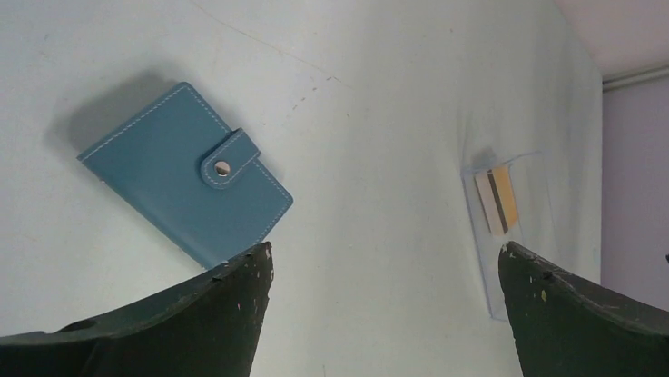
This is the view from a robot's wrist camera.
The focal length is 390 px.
> How long do you think the orange-gold credit card at (493, 181) is? [m] Leave out the unit.
0.083
> Compared to 0.095 m, is the bent blue card holder at (177, 163) wider?
No
> What's the overall length of the bent blue card holder at (177, 163)? [m] Leave out the unit.
0.101
